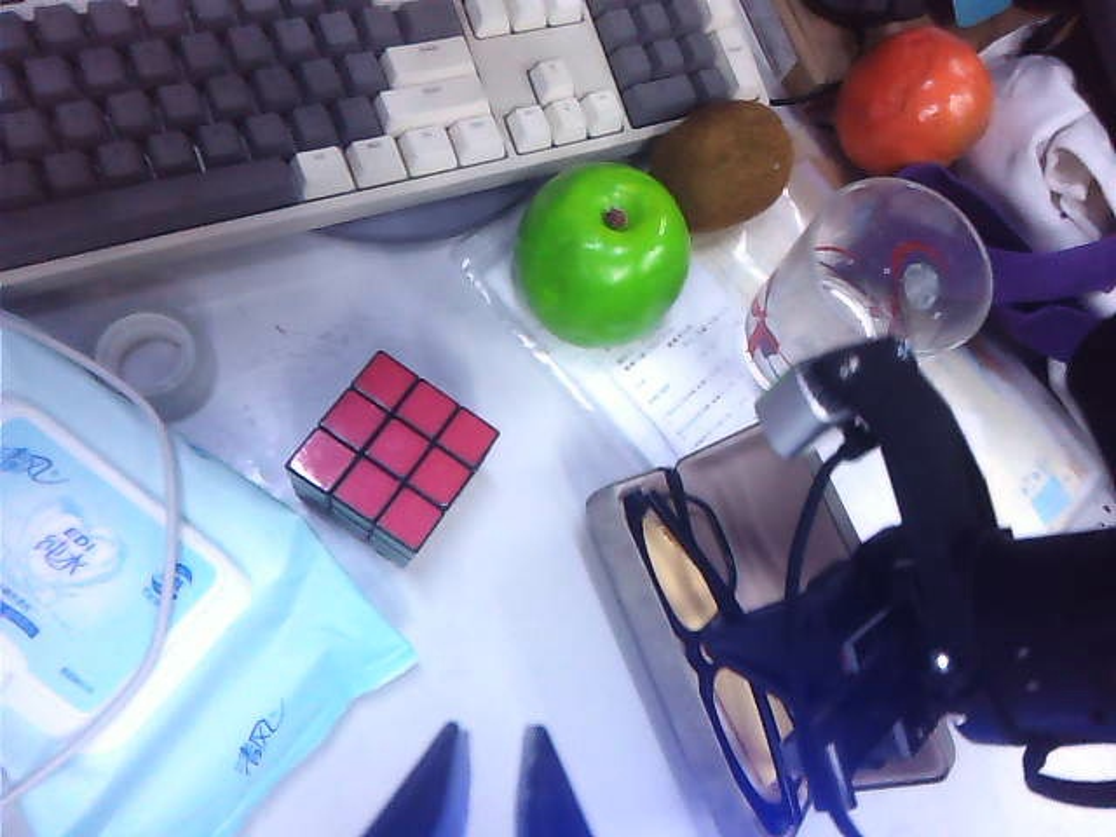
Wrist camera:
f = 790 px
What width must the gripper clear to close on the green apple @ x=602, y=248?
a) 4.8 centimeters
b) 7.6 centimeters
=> b
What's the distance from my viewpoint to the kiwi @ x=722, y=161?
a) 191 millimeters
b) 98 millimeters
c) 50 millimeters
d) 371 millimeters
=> d
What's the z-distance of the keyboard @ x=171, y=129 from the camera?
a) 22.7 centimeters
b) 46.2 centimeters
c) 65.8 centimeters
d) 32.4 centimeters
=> d
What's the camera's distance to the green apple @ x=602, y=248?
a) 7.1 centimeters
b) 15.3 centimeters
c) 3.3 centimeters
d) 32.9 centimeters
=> d
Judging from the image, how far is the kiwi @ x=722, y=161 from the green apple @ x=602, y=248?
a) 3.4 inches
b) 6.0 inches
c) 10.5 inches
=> a
